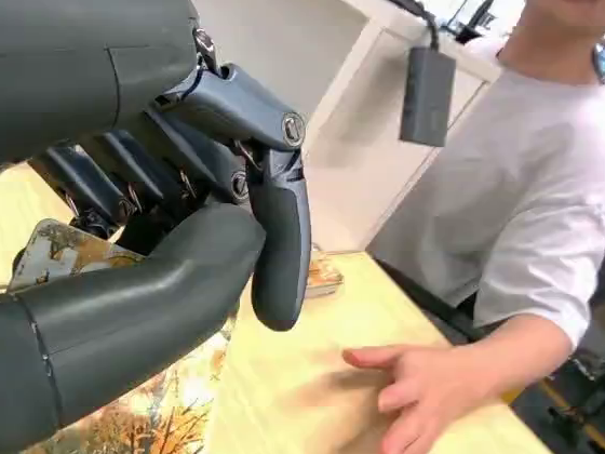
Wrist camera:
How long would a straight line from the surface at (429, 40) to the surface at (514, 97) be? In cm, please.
approx. 28.8 cm
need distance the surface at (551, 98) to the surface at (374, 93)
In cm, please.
approx. 30.8 cm
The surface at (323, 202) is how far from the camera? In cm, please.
approx. 44.9 cm
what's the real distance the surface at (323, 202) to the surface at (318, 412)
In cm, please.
approx. 19.1 cm
